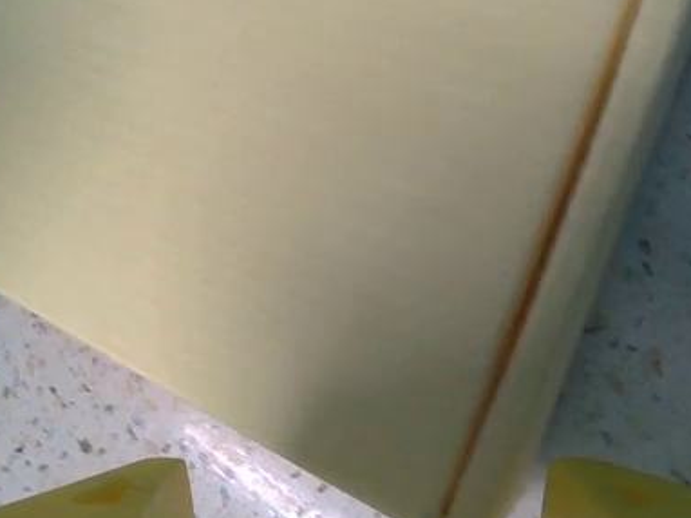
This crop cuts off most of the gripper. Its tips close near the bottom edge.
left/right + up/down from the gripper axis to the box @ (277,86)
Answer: The gripper should go 13mm to the left and 44mm up.
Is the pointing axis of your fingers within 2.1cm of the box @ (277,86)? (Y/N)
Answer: N
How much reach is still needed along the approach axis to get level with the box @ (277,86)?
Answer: 38mm more.
